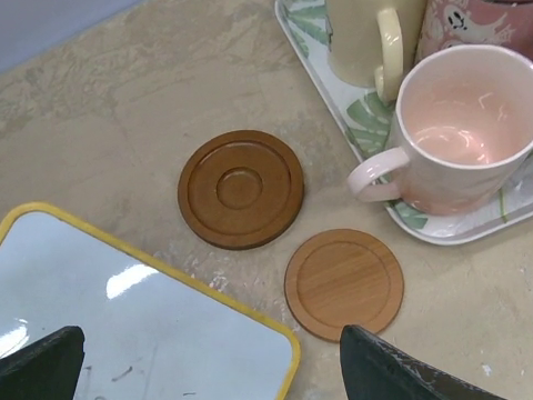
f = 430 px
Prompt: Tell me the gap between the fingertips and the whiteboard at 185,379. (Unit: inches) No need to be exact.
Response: 6 inches.

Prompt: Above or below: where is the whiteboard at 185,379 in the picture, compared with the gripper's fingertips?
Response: Below.

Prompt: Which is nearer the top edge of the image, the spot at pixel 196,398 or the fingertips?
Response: The fingertips.

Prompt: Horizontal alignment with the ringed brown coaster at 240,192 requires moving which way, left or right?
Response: Right.

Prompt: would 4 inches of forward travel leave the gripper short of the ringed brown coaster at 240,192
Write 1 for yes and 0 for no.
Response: 1

